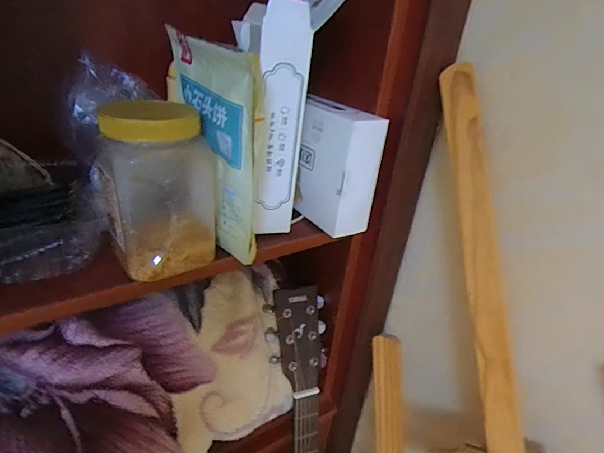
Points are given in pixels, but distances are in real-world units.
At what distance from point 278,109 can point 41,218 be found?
0.273 metres

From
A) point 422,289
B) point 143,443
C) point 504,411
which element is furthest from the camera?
point 422,289

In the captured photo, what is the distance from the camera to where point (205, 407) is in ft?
1.824

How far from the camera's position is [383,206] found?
51.5cm

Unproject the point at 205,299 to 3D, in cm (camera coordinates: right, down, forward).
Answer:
(-14.3, 10.9, 57.1)

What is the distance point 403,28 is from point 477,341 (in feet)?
1.204

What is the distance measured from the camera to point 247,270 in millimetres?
593

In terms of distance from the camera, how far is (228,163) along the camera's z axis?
0.391m

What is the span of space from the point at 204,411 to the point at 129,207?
0.348 meters

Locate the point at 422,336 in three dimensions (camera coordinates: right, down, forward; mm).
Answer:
(185, 169, 590)

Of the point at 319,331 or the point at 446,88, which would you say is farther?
the point at 319,331

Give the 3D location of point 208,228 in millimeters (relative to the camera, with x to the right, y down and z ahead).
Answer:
(-102, 2, 417)

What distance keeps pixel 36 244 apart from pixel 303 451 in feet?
1.641

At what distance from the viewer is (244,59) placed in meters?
0.322

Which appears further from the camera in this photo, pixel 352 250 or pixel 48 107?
pixel 352 250

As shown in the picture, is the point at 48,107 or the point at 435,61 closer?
the point at 48,107

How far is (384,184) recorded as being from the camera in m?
0.499

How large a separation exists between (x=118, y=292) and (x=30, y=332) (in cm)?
20.6

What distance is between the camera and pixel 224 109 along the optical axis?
14.50 inches

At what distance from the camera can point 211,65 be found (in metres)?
0.376

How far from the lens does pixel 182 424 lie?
54.7 centimetres

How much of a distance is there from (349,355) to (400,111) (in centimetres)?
41.7

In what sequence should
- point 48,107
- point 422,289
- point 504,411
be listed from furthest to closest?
point 422,289
point 504,411
point 48,107
